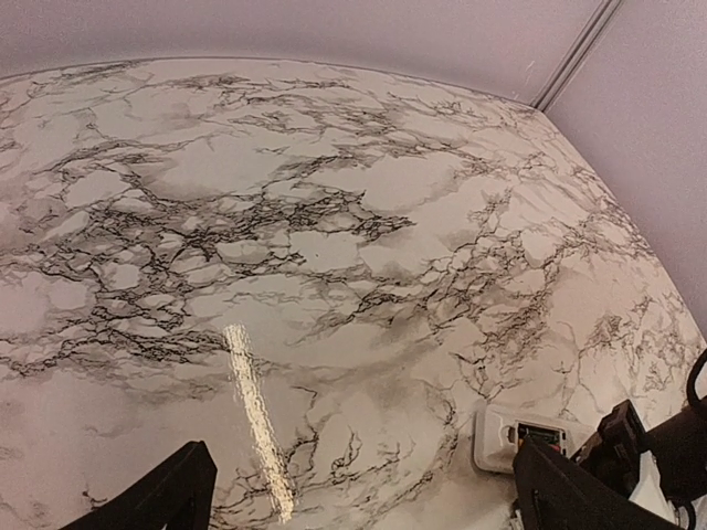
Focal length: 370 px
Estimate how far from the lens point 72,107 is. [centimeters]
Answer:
29.4 cm.
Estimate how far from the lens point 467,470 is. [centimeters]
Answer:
23.0 cm.
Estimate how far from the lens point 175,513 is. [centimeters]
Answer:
7.2 cm.
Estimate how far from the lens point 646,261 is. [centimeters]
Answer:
53.2 cm.
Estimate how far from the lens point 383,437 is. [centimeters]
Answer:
22.7 cm.
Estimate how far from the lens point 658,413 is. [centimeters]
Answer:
32.9 cm.
